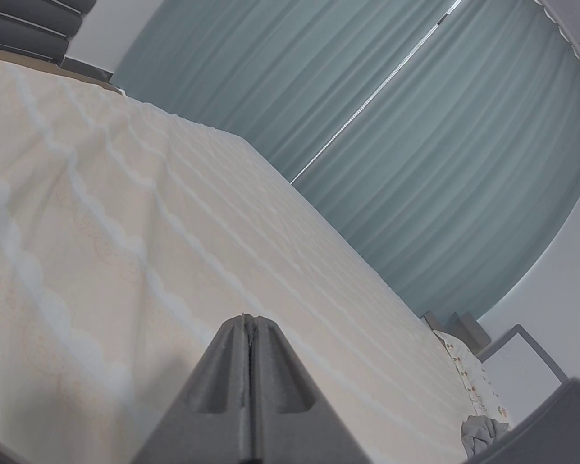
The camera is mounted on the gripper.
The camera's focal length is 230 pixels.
Of pixel column 363, row 157 and pixel column 78, row 183, the camera is closer to pixel column 78, row 183.
Of pixel column 62, row 265 and pixel column 320, row 230, the camera is closer to pixel column 62, row 265.
Of pixel column 239, row 158 and pixel column 242, row 140, the camera is closer to pixel column 239, row 158.
